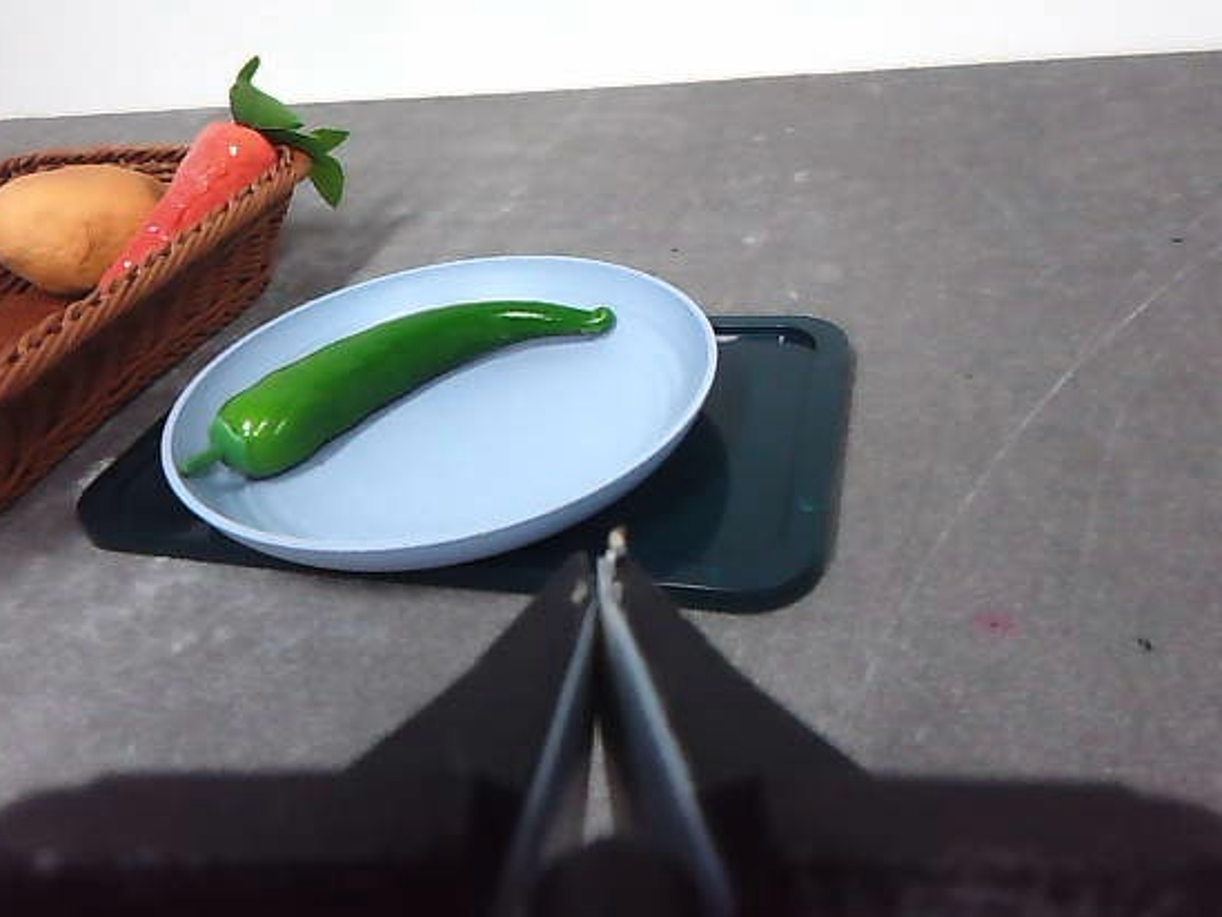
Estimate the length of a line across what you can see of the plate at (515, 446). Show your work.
True size ≈ 18.8 cm
Opposite edges: (168, 478), (714, 351)
Apparent size = √((714 − 168)² + (478 − 351)²) = 561 px
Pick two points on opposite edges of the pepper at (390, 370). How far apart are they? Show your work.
True size ≈ 15.0 cm
Opposite edges: (189, 458), (546, 303)
Apparent size = √((546 − 189)² + (458 − 303)²) = 389 px
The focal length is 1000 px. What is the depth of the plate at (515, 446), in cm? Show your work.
Distance from the camera = focal length × true size / apparent size = 1000 × 18.8 / 561 = 33.5 cm
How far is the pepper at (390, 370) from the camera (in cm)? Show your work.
Distance from the camera = focal length × true size / apparent size = 1000 × 15.0 / 389 = 38.6 cm
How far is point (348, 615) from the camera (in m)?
0.308
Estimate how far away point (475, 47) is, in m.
0.740
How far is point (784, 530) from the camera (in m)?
0.309
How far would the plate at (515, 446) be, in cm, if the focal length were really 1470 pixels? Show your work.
Distance from the camera = focal length × true size / apparent size = 1470 × 18.8 / 561 = 49.3 cm
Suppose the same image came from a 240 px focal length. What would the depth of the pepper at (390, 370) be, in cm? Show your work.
Distance from the camera = focal length × true size / apparent size = 240 × 15.0 / 389 = 9.3 cm
